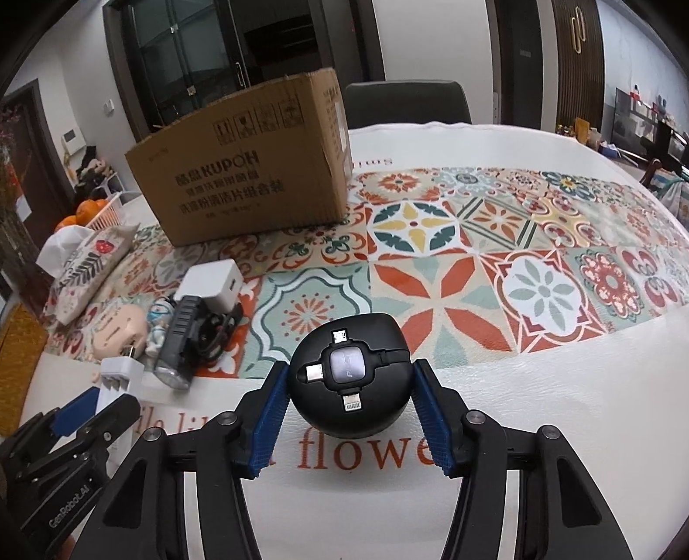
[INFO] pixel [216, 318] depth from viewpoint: 181 mm.
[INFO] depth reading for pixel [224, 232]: 281 mm.
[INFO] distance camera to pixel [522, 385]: 122 mm.
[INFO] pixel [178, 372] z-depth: 145 mm.
